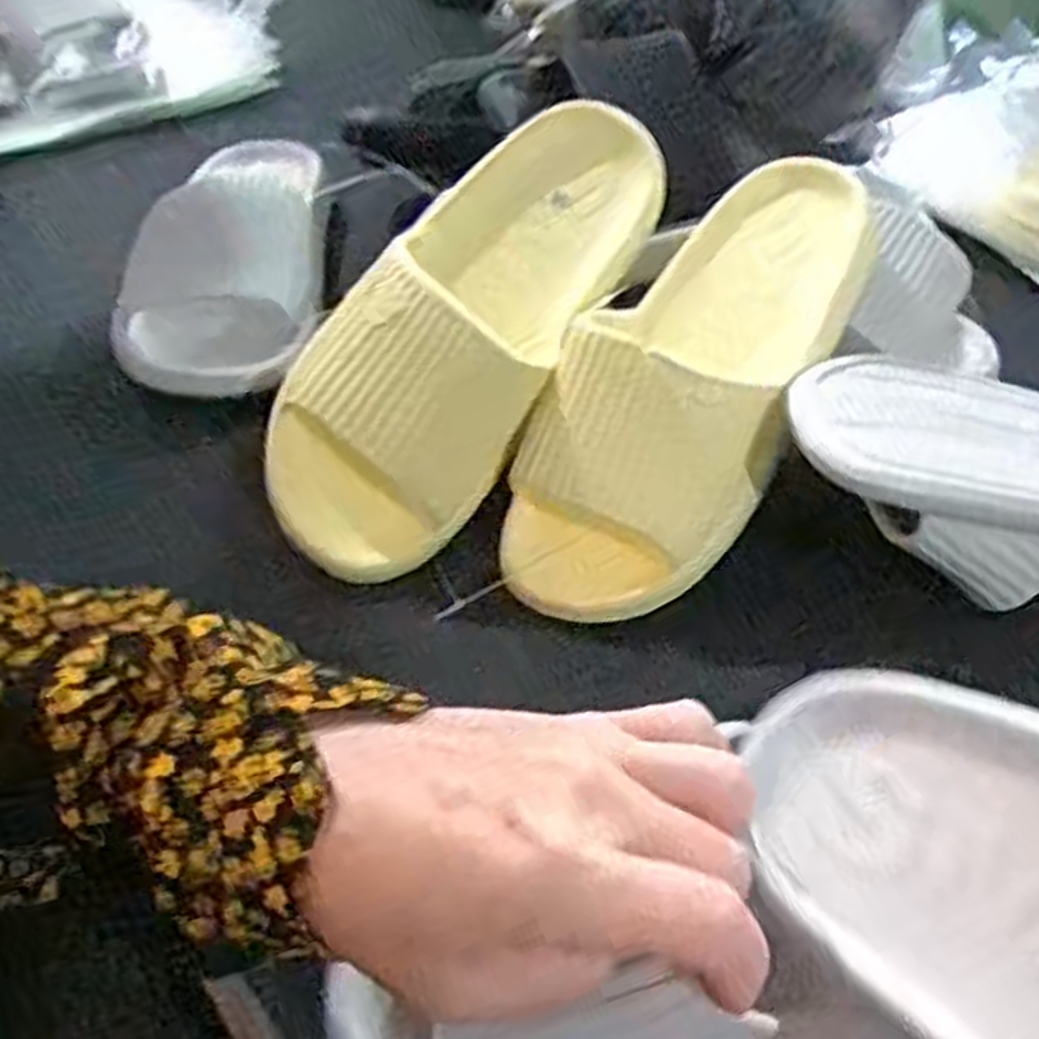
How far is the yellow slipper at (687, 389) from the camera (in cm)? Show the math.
Edges: (795, 157), (566, 622)
Physical size parallel to the image plane: about 24.3 cm
Apparent size = sqrt((795 - 566)^2 + (622 - 157)^2) = 518 px
Focal length: about 1060 px
Distance from the camera = focal length * physical size / apparent size = 1060 * 24.3 / 518 = 49.7 cm
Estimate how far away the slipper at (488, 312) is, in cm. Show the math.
Edges: (623, 109), (304, 554)
Physical size parallel to the image plane: about 26.5 cm
Apparent size = sqrt((623 - 304)^2 + (554 - 109)^2) = 548 px
Distance from the camera = focal length * physical size / apparent size = 1060 * 26.5 / 548 = 51.3 cm
